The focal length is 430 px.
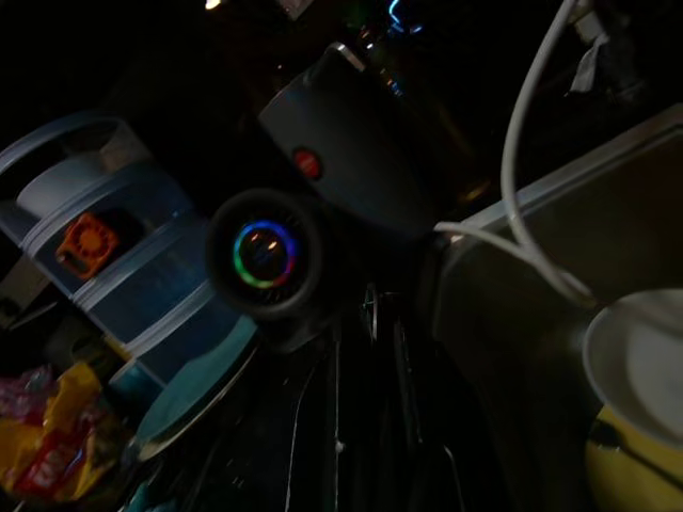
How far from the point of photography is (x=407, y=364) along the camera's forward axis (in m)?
0.080

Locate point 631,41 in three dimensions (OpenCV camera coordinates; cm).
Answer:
(30.2, -21.7, 45.2)

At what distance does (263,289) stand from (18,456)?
0.435 metres

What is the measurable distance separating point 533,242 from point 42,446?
669mm

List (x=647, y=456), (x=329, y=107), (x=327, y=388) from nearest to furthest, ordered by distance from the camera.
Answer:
(x=327, y=388) < (x=647, y=456) < (x=329, y=107)

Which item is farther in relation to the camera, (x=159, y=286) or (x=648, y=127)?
(x=159, y=286)

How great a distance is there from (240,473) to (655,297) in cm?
41.2

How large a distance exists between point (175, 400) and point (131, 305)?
0.155 m

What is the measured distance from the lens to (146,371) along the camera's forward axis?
669 mm

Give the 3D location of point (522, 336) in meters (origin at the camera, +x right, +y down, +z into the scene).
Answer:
(0.205, 0.100, 0.492)

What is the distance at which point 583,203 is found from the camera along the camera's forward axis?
45.9 centimetres

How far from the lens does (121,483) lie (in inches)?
23.50

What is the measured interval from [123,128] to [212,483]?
535 mm

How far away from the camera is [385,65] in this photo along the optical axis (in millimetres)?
521

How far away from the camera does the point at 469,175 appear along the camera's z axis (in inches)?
21.21

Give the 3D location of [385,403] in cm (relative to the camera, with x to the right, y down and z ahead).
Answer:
(0.8, 2.8, 7.7)

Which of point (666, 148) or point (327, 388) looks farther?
point (666, 148)

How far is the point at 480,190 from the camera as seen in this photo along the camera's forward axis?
1.764 feet

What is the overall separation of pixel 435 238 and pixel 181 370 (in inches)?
16.90

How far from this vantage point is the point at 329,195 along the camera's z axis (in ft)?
1.758

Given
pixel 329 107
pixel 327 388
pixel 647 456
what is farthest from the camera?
pixel 329 107

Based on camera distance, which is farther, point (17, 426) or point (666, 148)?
point (17, 426)

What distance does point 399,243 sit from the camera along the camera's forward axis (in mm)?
530
